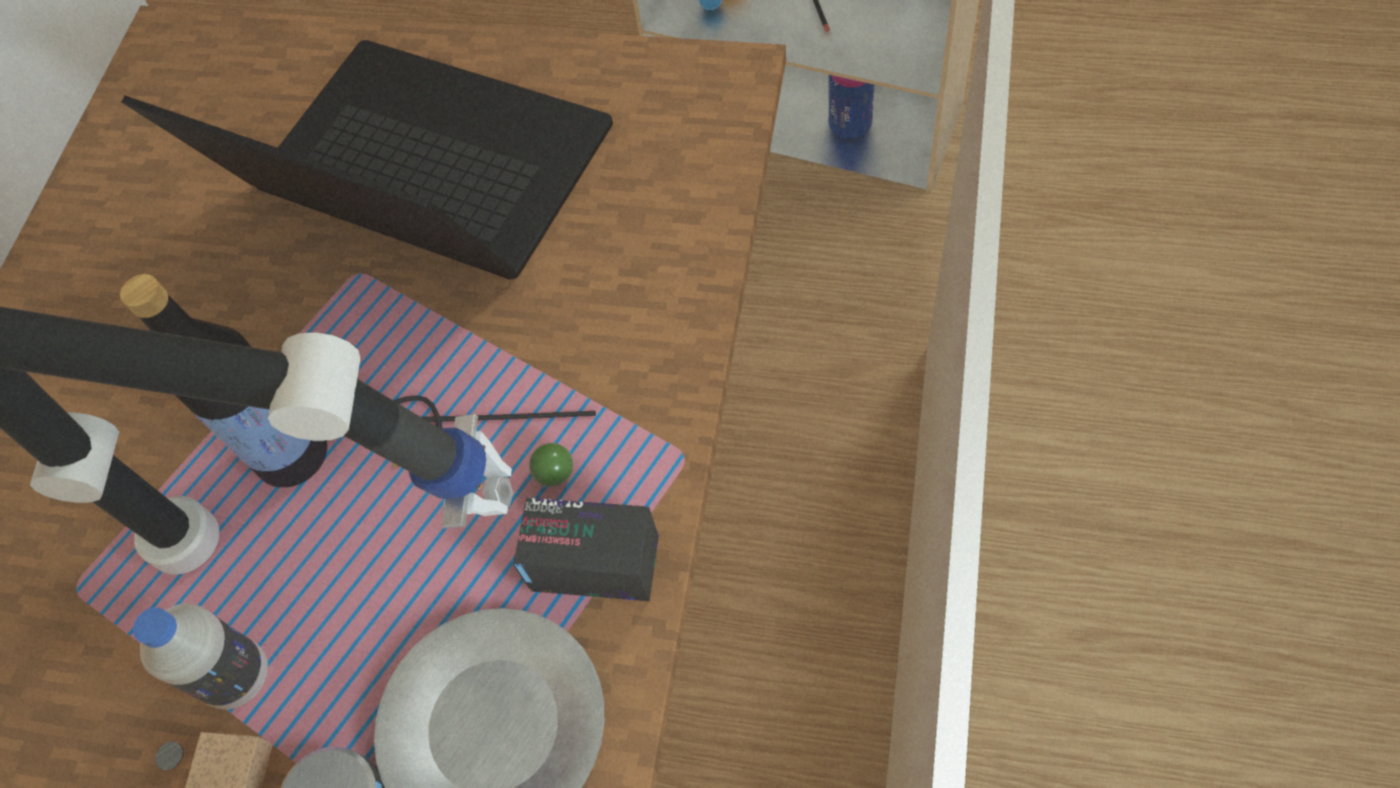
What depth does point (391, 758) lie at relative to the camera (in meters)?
1.01

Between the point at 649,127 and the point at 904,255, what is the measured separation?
0.82m

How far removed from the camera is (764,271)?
2.06m

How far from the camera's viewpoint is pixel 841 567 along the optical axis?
1793mm

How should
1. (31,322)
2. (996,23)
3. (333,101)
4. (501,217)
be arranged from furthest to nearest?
(333,101), (501,217), (996,23), (31,322)

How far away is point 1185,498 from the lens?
5.892 ft

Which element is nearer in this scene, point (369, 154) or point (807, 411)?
point (369, 154)

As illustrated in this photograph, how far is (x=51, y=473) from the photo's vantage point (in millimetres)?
940

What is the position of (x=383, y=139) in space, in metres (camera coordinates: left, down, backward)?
(0.367, -0.295, -1.354)

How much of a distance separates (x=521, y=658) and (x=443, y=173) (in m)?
0.57

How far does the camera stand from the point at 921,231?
2073mm

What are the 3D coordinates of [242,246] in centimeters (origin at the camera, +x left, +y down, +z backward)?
(51.5, -16.6, -131.5)

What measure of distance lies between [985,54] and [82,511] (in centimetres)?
100.0

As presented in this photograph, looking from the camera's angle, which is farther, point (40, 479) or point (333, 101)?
point (333, 101)

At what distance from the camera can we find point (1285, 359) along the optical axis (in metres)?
1.89

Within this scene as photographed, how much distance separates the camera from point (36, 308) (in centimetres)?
129.9

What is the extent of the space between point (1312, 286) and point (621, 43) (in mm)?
1266
